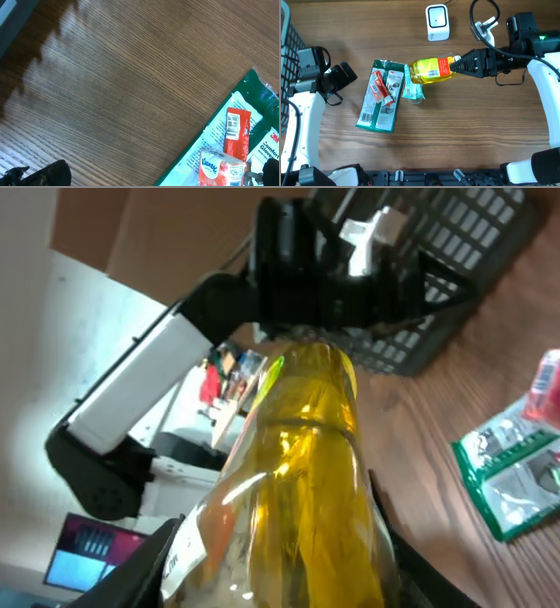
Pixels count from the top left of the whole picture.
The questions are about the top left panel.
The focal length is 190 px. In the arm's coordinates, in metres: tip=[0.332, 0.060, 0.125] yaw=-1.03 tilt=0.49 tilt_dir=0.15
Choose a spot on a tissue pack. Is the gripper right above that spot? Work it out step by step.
Tissue pack: at (220, 179)
Going straight down, the gripper lands at: (144, 129)
Gap right in the image ≈ 0.074 m
Gap up in the image ≈ -0.044 m
Image right, in the arm's axes = (cos(yaw), sin(yaw)) = (cos(-1.03), sin(-1.03)) = (0.515, -0.857)
Image up, in the arm's axes = (-sin(yaw), cos(yaw)) = (0.857, 0.515)
Move = gap right × image right + gap up × image up = 0.074 × (0.515, -0.857) + (-0.044) × (0.857, 0.515) = (0.000, -0.086) m
New position = tip + move = (0.332, 0.060) + (0.000, -0.086) = (0.332, -0.026) m
Distance to move = √(0.000² + (-0.086)²) = 0.086 m
Lined up (within 0.02 m)? 0.086 ≥ 0.02, so no
